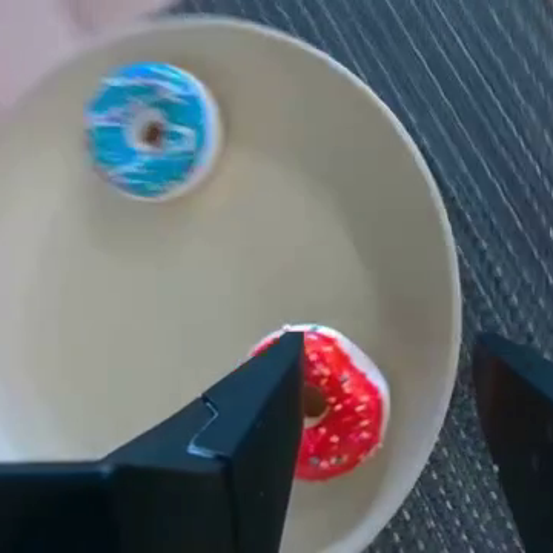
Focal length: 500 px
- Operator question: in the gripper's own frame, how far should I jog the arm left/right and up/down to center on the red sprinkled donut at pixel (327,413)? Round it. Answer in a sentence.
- To center the red sprinkled donut at pixel (327,413) on the tool axis, the gripper moves 2 cm left and 4 cm down.
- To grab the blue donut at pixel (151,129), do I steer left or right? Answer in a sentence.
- For alignment with the blue donut at pixel (151,129), the direction of travel is left.
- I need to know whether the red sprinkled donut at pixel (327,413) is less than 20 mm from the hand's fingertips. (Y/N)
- N
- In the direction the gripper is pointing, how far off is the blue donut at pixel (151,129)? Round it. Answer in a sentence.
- In the gripper's forward direction, the gap from the tips to the blue donut at pixel (151,129) measures 9 cm.
